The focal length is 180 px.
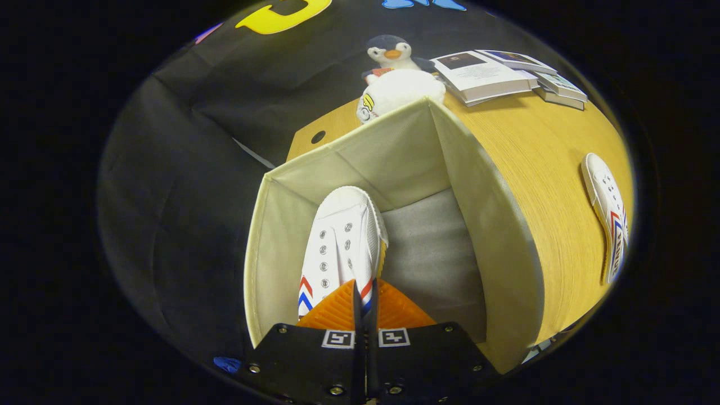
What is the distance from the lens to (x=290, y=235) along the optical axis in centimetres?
18.5

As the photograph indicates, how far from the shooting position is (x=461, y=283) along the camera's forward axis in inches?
7.46

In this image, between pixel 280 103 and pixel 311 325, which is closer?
pixel 311 325

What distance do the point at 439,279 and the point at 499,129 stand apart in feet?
1.016

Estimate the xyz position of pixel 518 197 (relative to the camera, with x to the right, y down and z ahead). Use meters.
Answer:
(0.214, -0.020, 0.192)

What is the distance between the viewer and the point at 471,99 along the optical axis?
24.2 cm

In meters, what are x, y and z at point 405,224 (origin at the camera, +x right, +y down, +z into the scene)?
(0.057, 0.023, 0.254)

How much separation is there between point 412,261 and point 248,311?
202 mm

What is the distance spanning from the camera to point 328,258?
0.482ft

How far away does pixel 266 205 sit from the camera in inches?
6.66

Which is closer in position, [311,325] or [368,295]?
[311,325]

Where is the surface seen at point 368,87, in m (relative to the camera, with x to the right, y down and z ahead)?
(0.006, -0.288, 0.300)

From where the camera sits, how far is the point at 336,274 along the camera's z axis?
0.443ft

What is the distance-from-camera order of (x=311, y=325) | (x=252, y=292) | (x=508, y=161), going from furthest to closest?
1. (x=508, y=161)
2. (x=252, y=292)
3. (x=311, y=325)

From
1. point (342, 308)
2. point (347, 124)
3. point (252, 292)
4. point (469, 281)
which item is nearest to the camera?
point (342, 308)

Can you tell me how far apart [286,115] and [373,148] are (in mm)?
670

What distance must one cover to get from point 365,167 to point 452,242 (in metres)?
0.151

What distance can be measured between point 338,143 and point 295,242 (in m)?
0.124

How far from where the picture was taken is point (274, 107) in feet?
1.838

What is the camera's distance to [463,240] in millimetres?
208

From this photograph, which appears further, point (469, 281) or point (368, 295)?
point (469, 281)

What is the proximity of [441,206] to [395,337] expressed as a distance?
210mm

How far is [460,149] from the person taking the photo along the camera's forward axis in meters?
0.112
